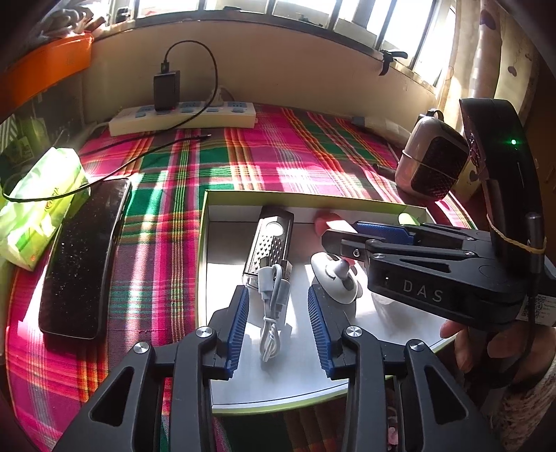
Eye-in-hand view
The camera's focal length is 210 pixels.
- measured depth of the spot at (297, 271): 7 in
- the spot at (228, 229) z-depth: 7 in
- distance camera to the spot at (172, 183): 8 in
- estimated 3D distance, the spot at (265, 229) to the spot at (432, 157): 10 in
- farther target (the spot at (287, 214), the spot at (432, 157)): the spot at (432, 157)
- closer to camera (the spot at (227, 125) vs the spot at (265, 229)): the spot at (265, 229)
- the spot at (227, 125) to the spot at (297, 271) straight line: 10 in
